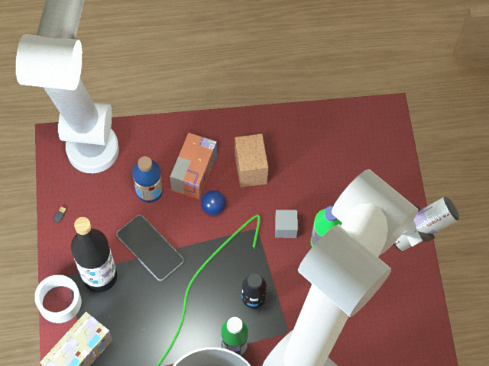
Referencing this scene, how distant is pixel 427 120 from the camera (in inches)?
129.74

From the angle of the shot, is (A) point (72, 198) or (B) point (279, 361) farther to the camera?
(A) point (72, 198)

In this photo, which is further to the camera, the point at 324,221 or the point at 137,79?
the point at 137,79

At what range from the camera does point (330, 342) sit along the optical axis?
1.807 meters

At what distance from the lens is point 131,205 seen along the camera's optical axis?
2.318 metres

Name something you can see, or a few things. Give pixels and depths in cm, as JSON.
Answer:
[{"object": "phone", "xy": [150, 248], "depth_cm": 226.6}]

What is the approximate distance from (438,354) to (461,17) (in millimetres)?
1608

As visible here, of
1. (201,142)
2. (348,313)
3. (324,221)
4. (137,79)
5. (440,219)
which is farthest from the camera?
(137,79)

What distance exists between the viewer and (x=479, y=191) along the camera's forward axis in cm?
319.4

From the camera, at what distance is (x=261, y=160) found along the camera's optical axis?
89.39 inches

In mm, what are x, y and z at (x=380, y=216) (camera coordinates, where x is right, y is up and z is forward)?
(225, -55, 1700)

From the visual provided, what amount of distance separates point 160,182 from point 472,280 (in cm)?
122.3

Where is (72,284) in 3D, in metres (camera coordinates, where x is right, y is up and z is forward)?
(-0.367, -0.216, 2.187)

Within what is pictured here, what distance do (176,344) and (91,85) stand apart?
136.9 centimetres

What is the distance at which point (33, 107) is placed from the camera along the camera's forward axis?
3292mm

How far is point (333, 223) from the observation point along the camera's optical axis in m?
2.150

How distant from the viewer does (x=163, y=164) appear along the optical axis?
2.362 m

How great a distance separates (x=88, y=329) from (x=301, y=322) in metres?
0.539
